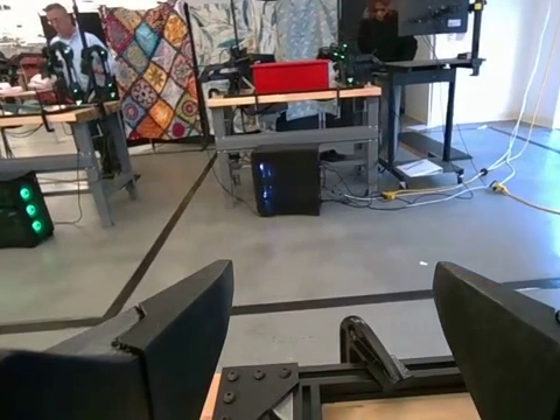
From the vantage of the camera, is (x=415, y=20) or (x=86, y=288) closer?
(x=86, y=288)

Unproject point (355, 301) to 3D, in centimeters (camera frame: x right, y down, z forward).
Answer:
(35.6, 43.1, 175.2)

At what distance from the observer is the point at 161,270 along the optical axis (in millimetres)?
2149

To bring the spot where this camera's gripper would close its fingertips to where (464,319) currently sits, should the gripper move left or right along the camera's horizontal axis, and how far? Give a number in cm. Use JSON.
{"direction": "right", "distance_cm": 2.8}

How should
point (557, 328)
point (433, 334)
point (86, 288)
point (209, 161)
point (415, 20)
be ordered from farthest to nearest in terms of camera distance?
point (209, 161) > point (415, 20) > point (86, 288) > point (433, 334) > point (557, 328)

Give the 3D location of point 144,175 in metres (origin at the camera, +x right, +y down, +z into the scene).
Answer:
(-1.387, -0.352, 3.948)

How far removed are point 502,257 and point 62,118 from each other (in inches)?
107.84

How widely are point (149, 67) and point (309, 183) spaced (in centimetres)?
314.0

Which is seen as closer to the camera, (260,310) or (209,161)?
(260,310)

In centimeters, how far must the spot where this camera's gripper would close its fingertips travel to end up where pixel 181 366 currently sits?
5.2

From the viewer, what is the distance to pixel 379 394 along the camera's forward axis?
0.824 feet

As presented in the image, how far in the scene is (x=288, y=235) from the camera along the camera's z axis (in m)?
2.46

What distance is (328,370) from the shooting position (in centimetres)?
26.6

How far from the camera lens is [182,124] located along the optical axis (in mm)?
4876

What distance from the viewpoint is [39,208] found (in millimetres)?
2540

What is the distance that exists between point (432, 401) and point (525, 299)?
20.2cm

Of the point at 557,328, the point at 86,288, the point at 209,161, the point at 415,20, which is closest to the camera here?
the point at 557,328

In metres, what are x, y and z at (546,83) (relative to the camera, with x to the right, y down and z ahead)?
(3.260, -1.549, 4.400)

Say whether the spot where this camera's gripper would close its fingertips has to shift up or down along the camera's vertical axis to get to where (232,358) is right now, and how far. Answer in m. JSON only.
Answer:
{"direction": "down", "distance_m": 0.562}

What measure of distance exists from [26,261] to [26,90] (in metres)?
1.11

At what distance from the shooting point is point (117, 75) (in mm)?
4764

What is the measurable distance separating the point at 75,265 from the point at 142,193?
1273 mm

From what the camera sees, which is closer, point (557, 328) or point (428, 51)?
point (557, 328)

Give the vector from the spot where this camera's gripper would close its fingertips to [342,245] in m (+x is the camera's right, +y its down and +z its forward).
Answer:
(0.364, 0.195, 2.155)

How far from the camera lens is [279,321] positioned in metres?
1.67

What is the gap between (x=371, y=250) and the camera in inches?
86.16

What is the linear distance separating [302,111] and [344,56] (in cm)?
52.7
